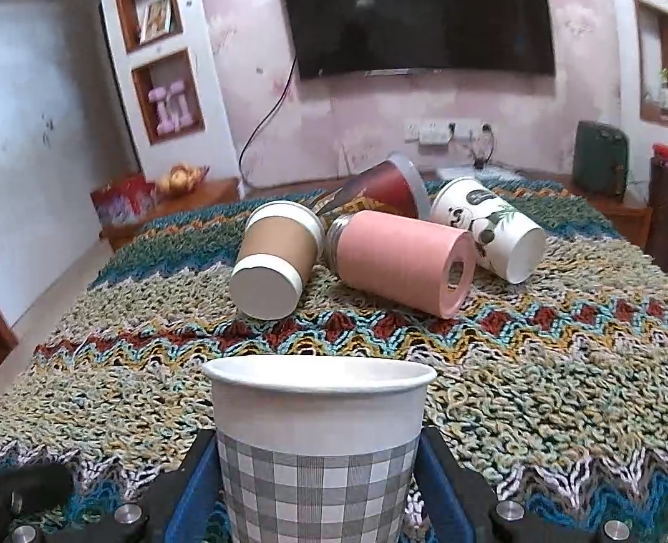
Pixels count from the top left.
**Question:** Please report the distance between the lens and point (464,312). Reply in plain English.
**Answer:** About 0.3 m.

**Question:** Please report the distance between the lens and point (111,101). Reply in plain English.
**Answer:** About 2.5 m.

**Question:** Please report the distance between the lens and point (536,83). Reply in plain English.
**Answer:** About 1.4 m.

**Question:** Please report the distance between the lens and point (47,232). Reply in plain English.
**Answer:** About 2.0 m.

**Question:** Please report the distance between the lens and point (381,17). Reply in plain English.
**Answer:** About 1.3 m.

